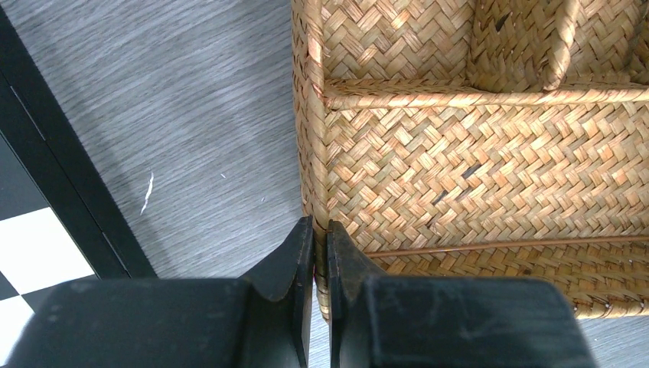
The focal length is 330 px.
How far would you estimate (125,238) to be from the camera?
17.7 cm

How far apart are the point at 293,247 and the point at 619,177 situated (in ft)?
0.685

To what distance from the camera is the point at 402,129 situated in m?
0.172

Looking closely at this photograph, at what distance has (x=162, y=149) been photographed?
168 millimetres

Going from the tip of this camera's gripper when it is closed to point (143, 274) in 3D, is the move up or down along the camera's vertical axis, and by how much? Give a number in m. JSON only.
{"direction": "down", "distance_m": 0.032}

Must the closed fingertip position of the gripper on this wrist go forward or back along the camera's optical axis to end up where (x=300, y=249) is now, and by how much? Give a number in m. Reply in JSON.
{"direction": "back", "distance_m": 0.045}

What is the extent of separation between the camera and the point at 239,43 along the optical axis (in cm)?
15.3

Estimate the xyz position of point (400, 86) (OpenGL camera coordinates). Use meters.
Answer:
(0.034, 0.044, -0.148)

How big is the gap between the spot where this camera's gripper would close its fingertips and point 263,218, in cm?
5.1

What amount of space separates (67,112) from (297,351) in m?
0.160

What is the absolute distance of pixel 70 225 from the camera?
0.468ft

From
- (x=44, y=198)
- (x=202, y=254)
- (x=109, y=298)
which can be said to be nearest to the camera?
(x=109, y=298)

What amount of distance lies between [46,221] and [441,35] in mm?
194

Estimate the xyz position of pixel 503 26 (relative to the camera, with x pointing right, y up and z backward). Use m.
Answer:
(0.072, 0.064, -0.132)

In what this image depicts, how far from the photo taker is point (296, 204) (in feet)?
0.613

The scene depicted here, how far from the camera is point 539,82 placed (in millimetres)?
114

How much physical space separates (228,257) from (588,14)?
227mm

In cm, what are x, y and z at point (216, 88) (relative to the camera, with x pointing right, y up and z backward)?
(-5.2, 4.6, -15.9)

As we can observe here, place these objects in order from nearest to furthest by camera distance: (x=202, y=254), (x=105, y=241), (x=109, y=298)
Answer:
(x=109, y=298) → (x=105, y=241) → (x=202, y=254)

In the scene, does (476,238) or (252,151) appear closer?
(252,151)

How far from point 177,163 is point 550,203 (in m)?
0.216

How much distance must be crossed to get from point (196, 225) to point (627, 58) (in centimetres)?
24.7

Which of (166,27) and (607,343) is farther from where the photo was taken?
(607,343)

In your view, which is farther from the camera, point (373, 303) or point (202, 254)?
point (202, 254)

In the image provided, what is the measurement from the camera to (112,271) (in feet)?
0.528

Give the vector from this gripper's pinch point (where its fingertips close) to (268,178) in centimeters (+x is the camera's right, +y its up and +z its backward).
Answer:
(-2.7, 2.2, -3.0)

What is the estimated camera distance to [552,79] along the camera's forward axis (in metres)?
0.110
